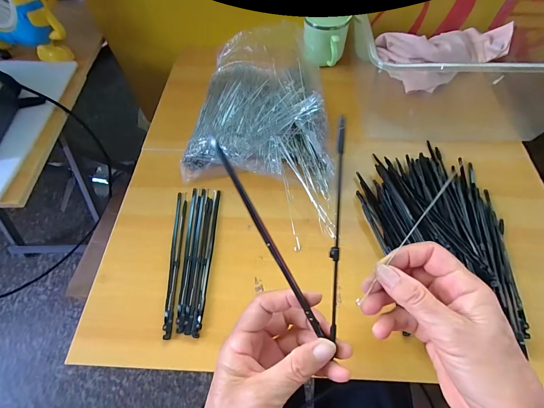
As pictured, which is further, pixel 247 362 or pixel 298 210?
pixel 298 210

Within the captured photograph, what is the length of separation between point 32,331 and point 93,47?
77.6 cm

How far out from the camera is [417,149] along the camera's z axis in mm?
432

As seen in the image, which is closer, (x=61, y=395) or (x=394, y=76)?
(x=394, y=76)

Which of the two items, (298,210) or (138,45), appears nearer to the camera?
(298,210)

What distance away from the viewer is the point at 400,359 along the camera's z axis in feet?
1.004

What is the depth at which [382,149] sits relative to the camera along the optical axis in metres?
0.433

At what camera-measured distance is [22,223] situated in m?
1.001

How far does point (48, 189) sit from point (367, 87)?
1156 mm

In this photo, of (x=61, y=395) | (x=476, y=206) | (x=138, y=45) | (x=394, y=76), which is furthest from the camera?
(x=61, y=395)

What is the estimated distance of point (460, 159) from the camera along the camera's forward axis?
0.421m

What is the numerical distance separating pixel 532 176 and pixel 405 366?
13.16 inches

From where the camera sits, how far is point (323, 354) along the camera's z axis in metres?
0.206

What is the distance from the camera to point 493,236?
350 mm

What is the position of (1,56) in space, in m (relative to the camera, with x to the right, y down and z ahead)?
(-0.540, -0.295, 0.569)

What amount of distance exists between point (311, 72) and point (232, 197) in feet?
0.819

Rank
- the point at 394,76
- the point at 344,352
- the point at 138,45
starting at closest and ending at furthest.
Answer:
the point at 344,352
the point at 394,76
the point at 138,45

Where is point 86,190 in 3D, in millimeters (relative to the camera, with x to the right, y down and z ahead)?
(-510, -38, 783)

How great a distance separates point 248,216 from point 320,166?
0.400 feet

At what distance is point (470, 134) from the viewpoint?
1.444 ft

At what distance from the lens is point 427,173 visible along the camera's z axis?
0.389 meters

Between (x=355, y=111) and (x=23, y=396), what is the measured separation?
1.031 meters

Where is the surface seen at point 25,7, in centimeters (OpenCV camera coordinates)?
(-41.6, -33.2, 48.1)
